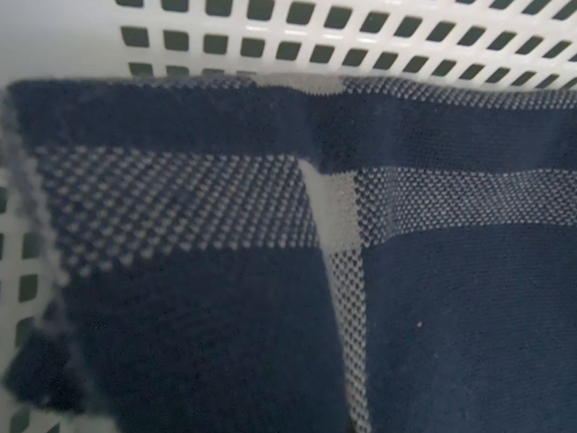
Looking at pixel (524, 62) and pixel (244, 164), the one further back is pixel (524, 62).
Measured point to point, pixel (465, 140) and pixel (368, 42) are 3.9 cm apart.
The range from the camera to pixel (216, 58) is 10.6 cm.
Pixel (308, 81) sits 10.4 cm from the camera.
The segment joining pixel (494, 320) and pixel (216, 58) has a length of 10.8 cm.
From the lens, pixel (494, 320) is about 11.6 cm away.
